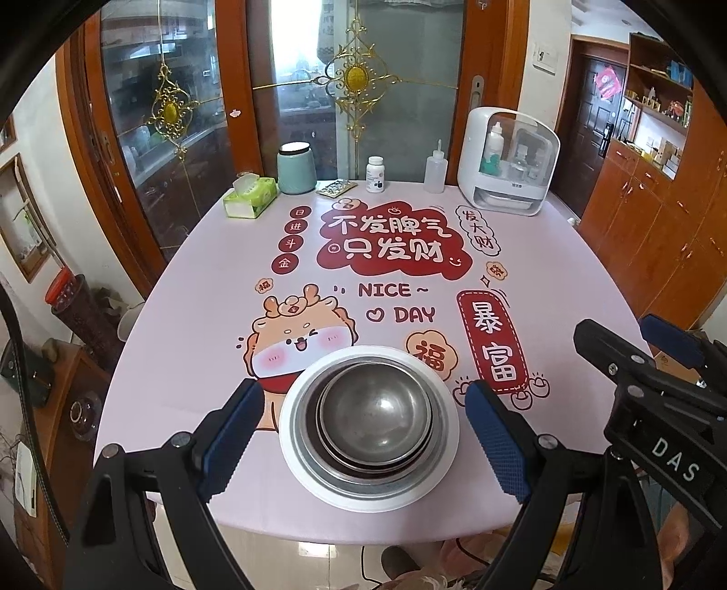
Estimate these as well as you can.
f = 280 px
depth to pixel (349, 457): 0.236 m.
distance from camera to pixel (435, 541): 0.240 m.
viewer distance to pixel (303, 145): 0.676 m.
pixel (398, 296) camera depth: 0.487 m.
deeper object, pixel (322, 143) vs pixel (288, 305): Pixel (322, 143).
Distance (pixel (288, 305), pixel (398, 296)): 0.192 m.
pixel (546, 384) depth from viewpoint: 0.368 m.
est. distance pixel (546, 384) to pixel (303, 145): 0.802 m.
